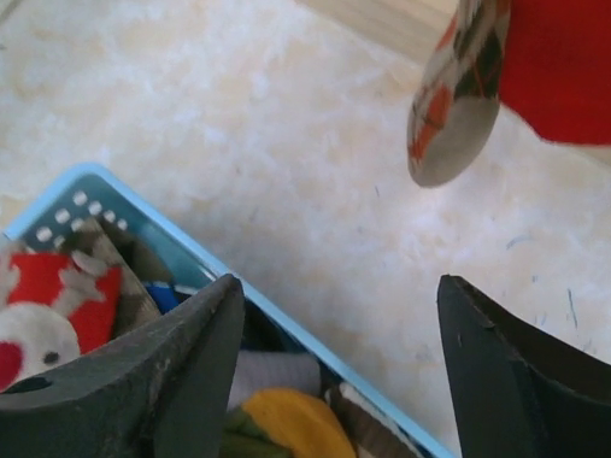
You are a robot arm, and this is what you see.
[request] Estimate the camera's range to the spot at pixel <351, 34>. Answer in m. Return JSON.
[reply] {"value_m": 0.423}
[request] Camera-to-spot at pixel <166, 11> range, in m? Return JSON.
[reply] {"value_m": 0.465}
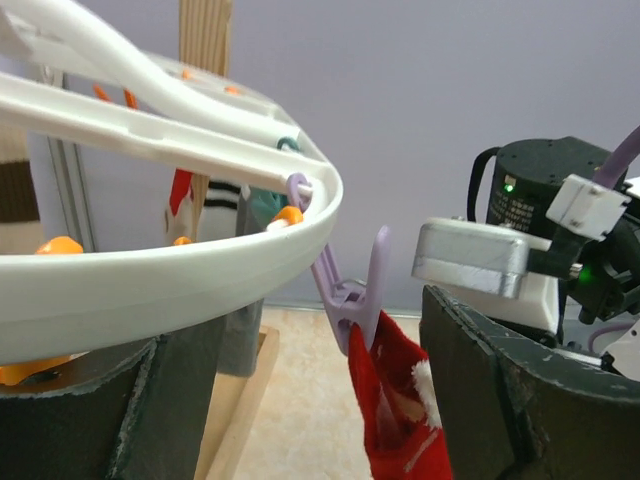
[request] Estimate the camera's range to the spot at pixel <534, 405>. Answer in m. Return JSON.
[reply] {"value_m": 0.069}
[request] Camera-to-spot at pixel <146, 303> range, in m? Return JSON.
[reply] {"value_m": 0.091}
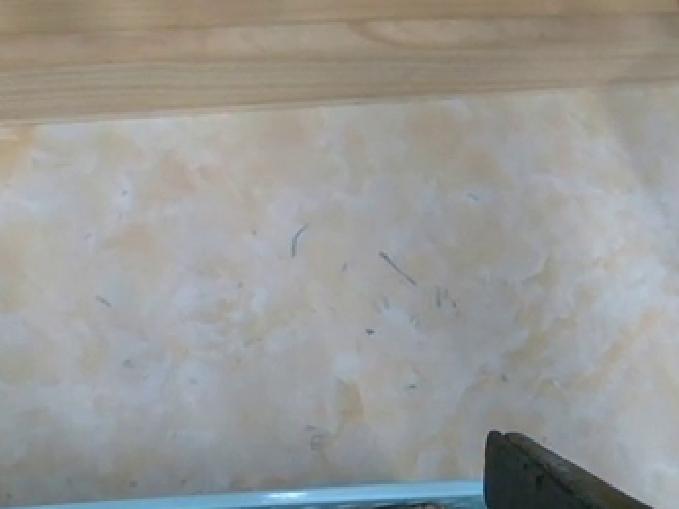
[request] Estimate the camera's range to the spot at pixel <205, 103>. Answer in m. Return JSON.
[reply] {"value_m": 0.447}
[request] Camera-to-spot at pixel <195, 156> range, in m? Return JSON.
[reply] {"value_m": 0.444}
